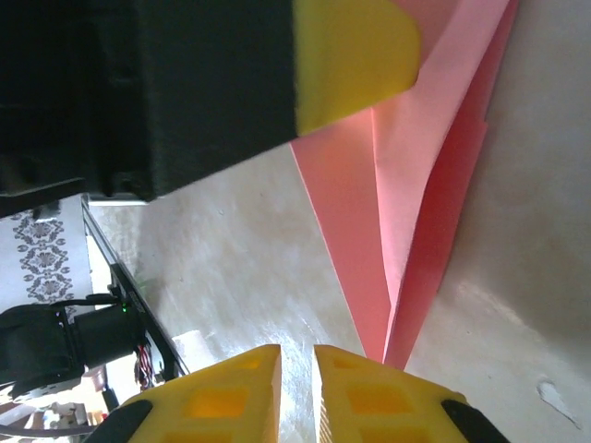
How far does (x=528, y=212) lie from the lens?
0.092 m

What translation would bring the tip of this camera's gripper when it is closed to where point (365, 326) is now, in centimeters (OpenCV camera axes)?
(2.7, 0.4, 4.9)

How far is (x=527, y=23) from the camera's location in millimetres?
85

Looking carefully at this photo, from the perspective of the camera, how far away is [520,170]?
0.091 meters

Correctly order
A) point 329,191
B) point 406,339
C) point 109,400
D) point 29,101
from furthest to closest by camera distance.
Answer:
point 109,400
point 329,191
point 406,339
point 29,101

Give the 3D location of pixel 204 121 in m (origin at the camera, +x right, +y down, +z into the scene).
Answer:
(-0.019, -0.021, 0.075)

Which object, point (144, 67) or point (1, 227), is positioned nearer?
point (144, 67)

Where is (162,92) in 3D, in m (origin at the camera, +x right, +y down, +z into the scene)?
(-0.027, -0.027, 0.074)

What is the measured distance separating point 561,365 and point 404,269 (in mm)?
48

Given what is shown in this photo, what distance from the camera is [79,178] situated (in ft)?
0.288

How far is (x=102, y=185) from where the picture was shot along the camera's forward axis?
0.087 meters

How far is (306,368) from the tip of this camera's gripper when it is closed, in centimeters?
9.6

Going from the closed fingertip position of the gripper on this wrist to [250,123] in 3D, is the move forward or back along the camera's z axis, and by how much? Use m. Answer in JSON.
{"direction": "back", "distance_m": 0.018}

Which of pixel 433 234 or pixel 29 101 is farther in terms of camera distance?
pixel 433 234

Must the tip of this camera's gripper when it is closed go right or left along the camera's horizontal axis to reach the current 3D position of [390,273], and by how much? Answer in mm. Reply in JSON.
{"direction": "right", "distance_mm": 33}

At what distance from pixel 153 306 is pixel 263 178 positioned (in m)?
0.266

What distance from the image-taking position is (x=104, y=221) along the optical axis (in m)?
0.508

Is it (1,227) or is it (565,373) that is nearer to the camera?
(565,373)

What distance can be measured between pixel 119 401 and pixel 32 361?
0.393m

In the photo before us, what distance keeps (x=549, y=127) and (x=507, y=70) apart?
0.70 inches

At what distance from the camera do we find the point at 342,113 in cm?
7.9

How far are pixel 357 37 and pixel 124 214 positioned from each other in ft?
1.309

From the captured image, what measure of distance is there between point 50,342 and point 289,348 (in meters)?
0.291

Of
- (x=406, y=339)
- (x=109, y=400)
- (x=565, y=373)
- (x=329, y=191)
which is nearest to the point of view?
(x=565, y=373)

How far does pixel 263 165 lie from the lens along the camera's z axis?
18.0cm

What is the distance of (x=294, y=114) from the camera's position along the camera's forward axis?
0.074 metres

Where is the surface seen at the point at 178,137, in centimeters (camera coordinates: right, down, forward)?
(-2.5, -1.9, 7.6)
